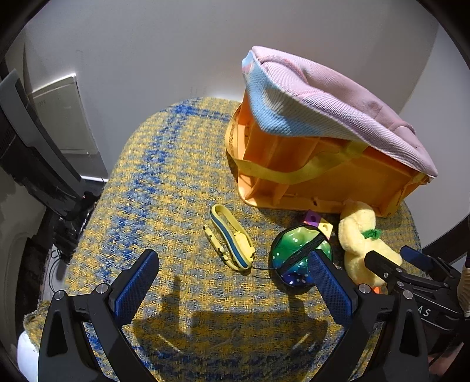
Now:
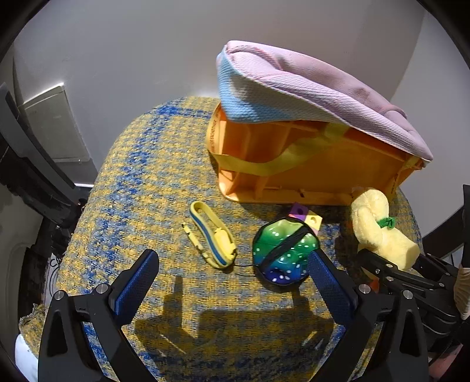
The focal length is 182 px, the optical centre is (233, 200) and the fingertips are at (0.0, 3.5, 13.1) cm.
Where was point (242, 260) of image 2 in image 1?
[259, 263]
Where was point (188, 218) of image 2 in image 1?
[208, 220]
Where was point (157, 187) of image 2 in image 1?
[176, 187]
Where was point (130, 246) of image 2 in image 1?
[149, 245]
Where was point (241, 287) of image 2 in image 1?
[258, 289]
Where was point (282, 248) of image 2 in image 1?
[301, 253]
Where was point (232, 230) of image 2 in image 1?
[250, 234]
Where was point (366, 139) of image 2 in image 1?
[381, 156]
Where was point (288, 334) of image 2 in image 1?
[298, 334]
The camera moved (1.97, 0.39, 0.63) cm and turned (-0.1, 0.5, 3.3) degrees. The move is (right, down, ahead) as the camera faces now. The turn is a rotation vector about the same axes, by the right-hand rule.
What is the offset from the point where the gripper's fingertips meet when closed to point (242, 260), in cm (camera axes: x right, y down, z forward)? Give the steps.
In image 1: (259, 263)
Lens distortion: small
Corrected for the turn = (259, 263) rotated by (0.1, -0.5, -3.3) degrees = (261, 261)
Disparity in x = 261 - 242 = 19 px
Pixels from centre = 261 - 233 = 28 px
Depth = (focal length × move right - pixels from centre × move ahead) / disparity = (182 × 1.97 - 28 × 0.63) / 19 = (358.54 - 17.64) / 19 = 340.9 / 19 = 17.9 cm
Right of the camera ≈ 1.0 cm
Down from the camera ≈ 6.1 cm
Offset = (right, down, depth) - fingertips = (1.0, 6.1, 17.9) - (0.0, 3.5, 13.1) = (1.0, 2.6, 4.8) cm
Would closing now pinch that exact spot? no
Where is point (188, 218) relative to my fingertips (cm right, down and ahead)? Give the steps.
In image 1: (208, 220)
Lens distortion: small
Corrected for the turn = (208, 220) rotated by (0.1, -0.5, -3.3) degrees = (208, 221)
Disparity in x = 208 - 188 = 20 px
Pixels from centre = 208 - 233 = -25 px
Depth = (focal length × move right - pixels from centre × move ahead) / disparity = (182 × 1.97 - (-25) × 0.63) / 20 = (358.54 - (-15.75)) / 20 = 374.29 / 20 = 18.7 cm
Right of the camera = (x - centre x) × depth / focal length = (188 - 233) × 18.7 / 182 = -4.6 cm
Down from the camera = (y - centre y) × depth / focal length = (218 - 200) × 18.7 / 182 = 1.8 cm
Offset = (right, down, depth) - fingertips = (-4.6, 1.8, 18.7) - (0.0, 3.5, 13.1) = (-4.6, -1.7, 5.6) cm
Would closing now pinch that exact spot? no
